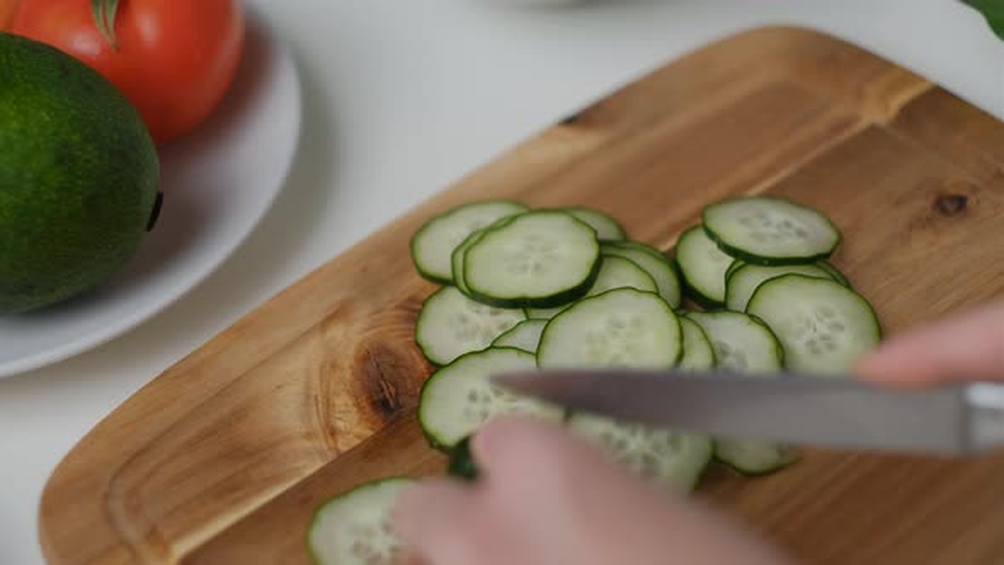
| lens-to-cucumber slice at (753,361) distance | 21 inches |
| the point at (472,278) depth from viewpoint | 22 inches |
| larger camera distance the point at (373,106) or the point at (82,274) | the point at (373,106) |
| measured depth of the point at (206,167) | 25 inches |
